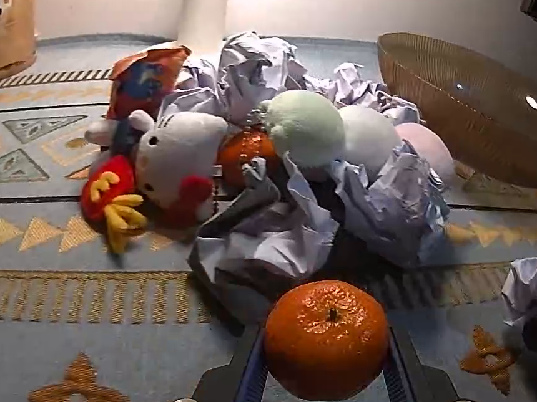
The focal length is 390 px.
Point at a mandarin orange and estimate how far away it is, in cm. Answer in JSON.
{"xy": [325, 339], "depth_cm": 10.1}
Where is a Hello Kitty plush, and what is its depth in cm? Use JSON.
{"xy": [174, 161], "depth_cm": 18.0}
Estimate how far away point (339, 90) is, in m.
0.30
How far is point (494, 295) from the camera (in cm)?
22.1
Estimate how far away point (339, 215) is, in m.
0.18
